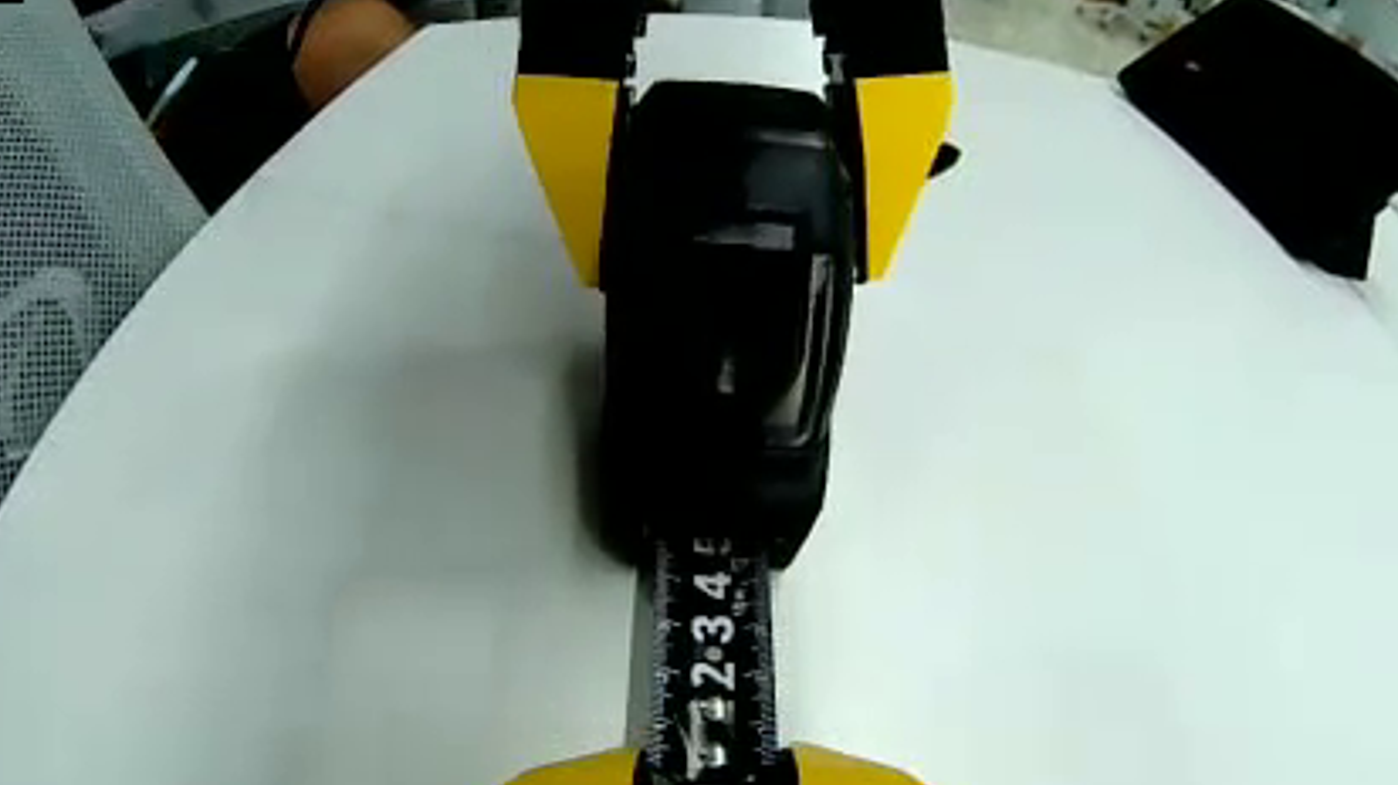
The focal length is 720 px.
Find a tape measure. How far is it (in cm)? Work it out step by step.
Position in the image: (712, 688)
Endpoints: (651, 669), (770, 669)
Size in pixels = 770 − 651 = 119 px
True size ≈ 2.2 cm
Depth = focal length × true size ÷ size in pixels = 720 × 2.2 ÷ 119 = 13.3 cm
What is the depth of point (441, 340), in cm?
21.0
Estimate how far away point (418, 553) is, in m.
0.158
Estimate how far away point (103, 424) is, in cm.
17.5
